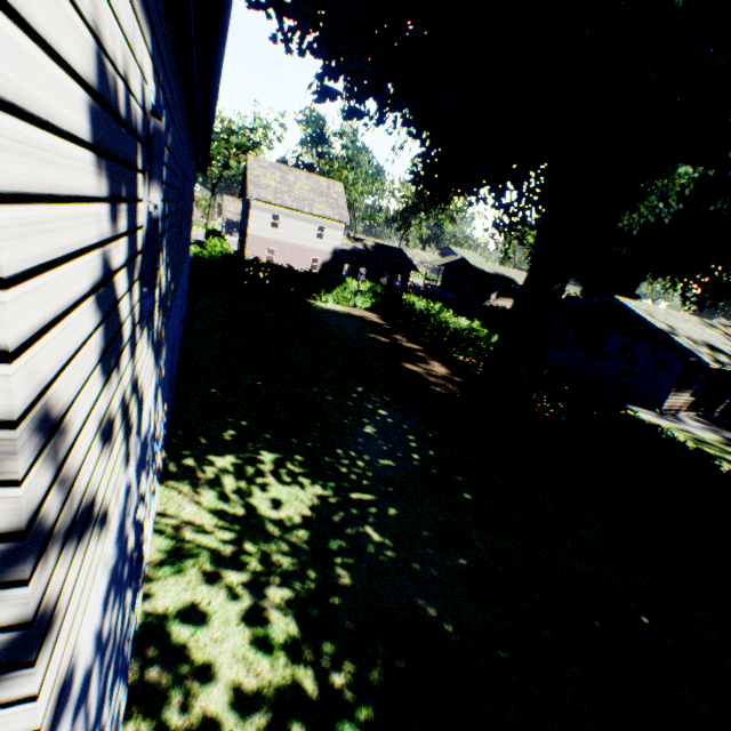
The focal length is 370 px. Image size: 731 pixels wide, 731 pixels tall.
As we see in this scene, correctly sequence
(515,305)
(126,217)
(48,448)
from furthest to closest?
(515,305)
(126,217)
(48,448)

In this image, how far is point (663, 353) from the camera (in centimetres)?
2153

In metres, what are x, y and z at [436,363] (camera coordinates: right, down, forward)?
(4.04, -0.10, 20.69)

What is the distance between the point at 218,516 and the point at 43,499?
662cm

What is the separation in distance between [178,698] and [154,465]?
113 inches

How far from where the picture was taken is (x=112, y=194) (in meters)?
1.59

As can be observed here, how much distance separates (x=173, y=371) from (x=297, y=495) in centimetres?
445

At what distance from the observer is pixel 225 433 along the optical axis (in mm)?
9547

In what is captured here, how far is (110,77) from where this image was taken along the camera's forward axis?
1.40 m

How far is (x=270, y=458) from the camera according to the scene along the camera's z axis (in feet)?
29.5

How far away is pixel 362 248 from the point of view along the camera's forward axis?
4528 cm

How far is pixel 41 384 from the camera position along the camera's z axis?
0.99 meters

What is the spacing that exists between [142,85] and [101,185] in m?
1.13

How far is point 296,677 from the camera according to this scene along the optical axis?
4.76 meters

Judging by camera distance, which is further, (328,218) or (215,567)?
(328,218)

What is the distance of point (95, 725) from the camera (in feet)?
7.40

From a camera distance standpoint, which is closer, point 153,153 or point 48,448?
point 48,448

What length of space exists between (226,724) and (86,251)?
5.38 m

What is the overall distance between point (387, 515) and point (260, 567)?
2935 mm

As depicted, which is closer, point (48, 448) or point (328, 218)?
point (48, 448)

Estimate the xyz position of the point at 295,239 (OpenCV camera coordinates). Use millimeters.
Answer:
(-7694, -13823, 40031)

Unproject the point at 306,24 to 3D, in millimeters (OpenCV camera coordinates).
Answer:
(-1422, -8242, 8836)

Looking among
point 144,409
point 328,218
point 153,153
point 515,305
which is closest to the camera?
point 153,153
